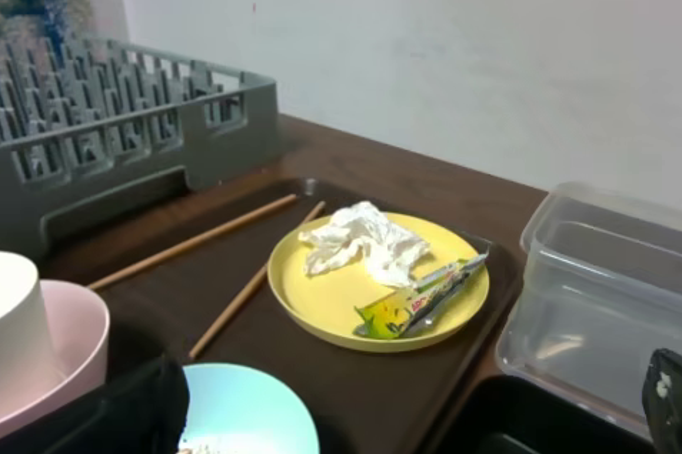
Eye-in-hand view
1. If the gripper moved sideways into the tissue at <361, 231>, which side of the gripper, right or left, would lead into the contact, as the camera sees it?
left
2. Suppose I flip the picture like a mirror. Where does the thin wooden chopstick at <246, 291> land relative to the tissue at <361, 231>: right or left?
right
